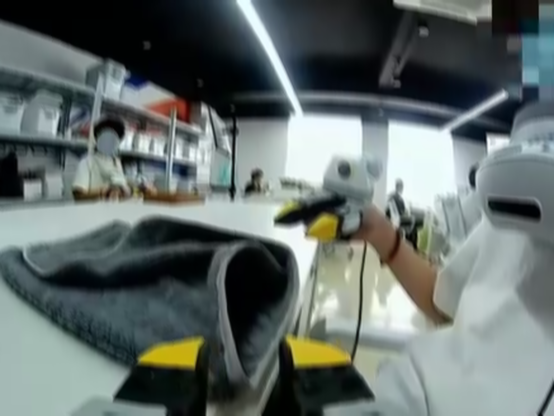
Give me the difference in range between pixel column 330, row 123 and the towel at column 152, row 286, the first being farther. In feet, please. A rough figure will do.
18

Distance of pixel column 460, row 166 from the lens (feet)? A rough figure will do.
17

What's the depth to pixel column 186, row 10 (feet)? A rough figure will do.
8

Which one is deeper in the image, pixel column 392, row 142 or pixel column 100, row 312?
pixel column 392, row 142

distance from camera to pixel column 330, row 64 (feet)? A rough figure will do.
13

